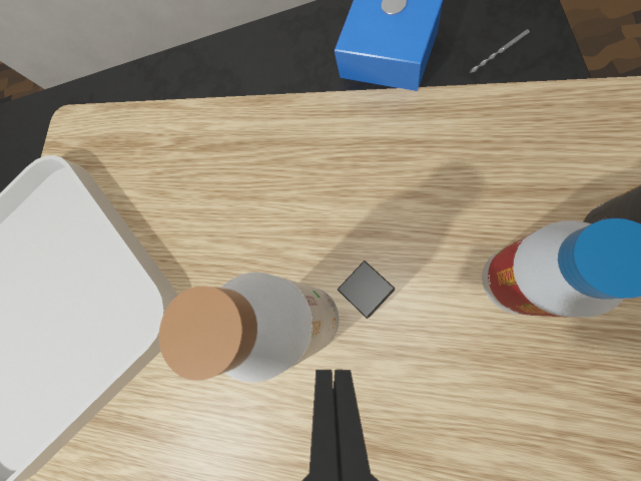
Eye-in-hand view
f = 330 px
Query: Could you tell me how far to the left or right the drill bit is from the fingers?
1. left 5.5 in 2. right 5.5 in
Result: 2
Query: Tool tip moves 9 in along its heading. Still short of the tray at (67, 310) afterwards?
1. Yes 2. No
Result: 2
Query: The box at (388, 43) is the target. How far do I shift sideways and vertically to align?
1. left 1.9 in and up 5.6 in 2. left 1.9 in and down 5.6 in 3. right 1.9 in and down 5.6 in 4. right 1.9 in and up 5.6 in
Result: 4
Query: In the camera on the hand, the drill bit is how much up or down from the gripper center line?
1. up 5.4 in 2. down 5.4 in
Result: 1
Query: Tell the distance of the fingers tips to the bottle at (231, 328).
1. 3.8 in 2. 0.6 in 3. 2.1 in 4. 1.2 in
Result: 3
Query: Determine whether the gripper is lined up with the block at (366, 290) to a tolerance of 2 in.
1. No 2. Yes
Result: 2
